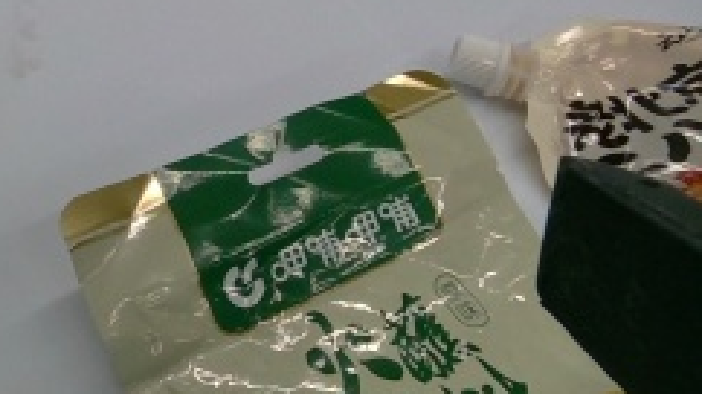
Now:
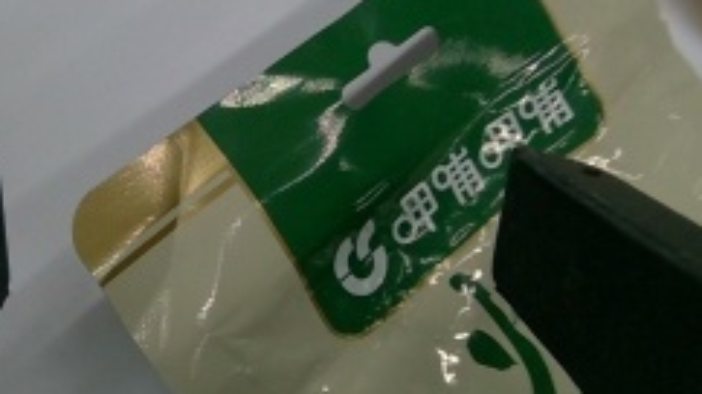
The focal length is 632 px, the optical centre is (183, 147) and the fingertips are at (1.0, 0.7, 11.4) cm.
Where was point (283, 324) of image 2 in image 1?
[181, 308]
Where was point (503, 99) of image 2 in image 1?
[367, 202]
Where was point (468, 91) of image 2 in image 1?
[342, 191]
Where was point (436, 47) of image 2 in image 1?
[321, 159]
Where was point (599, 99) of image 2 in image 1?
[440, 215]
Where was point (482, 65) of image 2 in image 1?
[355, 176]
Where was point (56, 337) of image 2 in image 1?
[40, 308]
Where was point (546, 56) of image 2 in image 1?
[403, 179]
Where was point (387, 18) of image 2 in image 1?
[291, 135]
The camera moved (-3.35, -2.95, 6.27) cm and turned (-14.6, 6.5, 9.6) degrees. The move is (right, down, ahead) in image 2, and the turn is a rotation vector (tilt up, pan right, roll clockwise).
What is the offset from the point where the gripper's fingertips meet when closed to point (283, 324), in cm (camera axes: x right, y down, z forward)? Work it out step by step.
In image 1: (181, 308)
Lens distortion: small
With the camera's turn undone = (181, 308) rotated by (14.6, -6.5, -9.6) degrees = (123, 149)
Parallax in y = 149 - 324 = -175 px
Pixels from centre = 149 - 147 = 2 px
Depth = (focal length * move down - pixels from centre * move ahead) / parallax = (632 * (-2.95) - 2 * 6.27) / (-175) = (-1864.4 - 12.54) / (-175) = -1876.94 / (-175) = 10.7 cm
Right of the camera = (x - centre x) * depth / focal length = (283 - 183) * 10.7 / 632 = 1.7 cm
Down from the camera = (y - centre y) * depth / focal length = (324 - 147) * 10.7 / 632 = 3.0 cm
Offset = (right, down, depth) - fingertips = (1.7, 3.0, 10.7) - (1.0, 0.7, 11.4) = (0.7, 2.3, -0.7) cm
If I closed now, would that point be between the fingertips? no
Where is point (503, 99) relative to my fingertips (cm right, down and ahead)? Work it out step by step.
In image 1: (367, 202)
Lens distortion: small
With the camera's turn undone = (367, 202) rotated by (14.6, -6.5, -9.6) degrees = (287, 16)
Parallax in x = 287 - 503 = -216 px
Pixels from centre = 287 - 183 = 104 px
Depth = (focal length * move right - pixels from centre * move ahead) / parallax = (632 * (-3.35) - 104 * 6.27) / (-216) = (-2117.2 - 652.08) / (-216) = -2769.28 / (-216) = 12.8 cm
Right of the camera = (x - centre x) * depth / focal length = (503 - 183) * 12.8 / 632 = 6.5 cm
Down from the camera = (y - centre y) * depth / focal length = (99 - 147) * 12.8 / 632 = -1.0 cm
Offset = (right, down, depth) - fingertips = (6.5, -1.0, 12.8) - (1.0, 0.7, 11.4) = (5.5, -1.7, 1.4) cm
If I closed now, would that point be between the fingertips? no
